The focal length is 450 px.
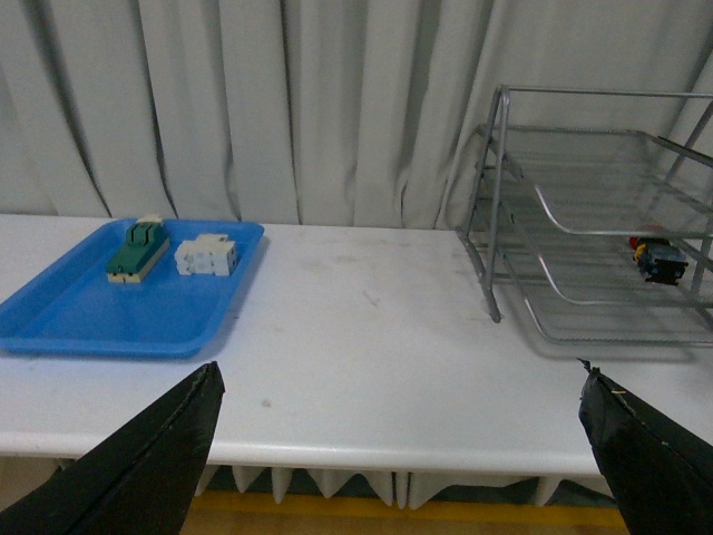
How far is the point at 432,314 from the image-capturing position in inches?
22.68

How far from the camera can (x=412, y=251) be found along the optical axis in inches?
28.83

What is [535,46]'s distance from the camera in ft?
1.99

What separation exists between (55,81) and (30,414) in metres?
0.51

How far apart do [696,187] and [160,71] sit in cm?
78.1

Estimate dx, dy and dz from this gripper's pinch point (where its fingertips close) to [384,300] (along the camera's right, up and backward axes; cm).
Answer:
(3.0, -1.4, -50.1)

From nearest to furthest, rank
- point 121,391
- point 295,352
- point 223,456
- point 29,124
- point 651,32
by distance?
point 223,456 → point 121,391 → point 295,352 → point 651,32 → point 29,124

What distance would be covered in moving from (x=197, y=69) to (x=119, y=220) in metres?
0.29

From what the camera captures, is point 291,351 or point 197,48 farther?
point 197,48

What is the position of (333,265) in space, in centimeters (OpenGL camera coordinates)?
(-3.4, 1.2, -68.3)

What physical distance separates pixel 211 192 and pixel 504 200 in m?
0.48

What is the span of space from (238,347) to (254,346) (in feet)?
0.06

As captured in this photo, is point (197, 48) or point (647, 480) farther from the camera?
point (197, 48)

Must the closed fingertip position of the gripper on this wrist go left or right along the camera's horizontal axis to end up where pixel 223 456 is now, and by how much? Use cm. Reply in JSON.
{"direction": "left", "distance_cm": 12.4}

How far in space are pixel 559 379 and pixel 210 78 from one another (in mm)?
612

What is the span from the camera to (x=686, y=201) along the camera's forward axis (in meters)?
0.62

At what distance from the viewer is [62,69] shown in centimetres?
65.7

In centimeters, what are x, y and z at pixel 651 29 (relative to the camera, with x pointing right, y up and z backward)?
(40.0, 33.1, -59.7)

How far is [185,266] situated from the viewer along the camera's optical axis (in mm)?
635

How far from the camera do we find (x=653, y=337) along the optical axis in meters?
0.54

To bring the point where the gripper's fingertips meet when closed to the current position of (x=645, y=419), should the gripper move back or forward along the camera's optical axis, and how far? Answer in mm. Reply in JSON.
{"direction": "back", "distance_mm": 20}

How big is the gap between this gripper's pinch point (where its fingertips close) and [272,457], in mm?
325

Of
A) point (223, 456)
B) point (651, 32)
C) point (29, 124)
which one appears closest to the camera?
point (223, 456)

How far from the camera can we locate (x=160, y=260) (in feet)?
2.21

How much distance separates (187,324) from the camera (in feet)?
1.78

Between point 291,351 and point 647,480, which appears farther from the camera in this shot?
point 291,351

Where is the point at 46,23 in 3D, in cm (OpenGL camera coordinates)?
(-43.8, 35.4, -62.4)
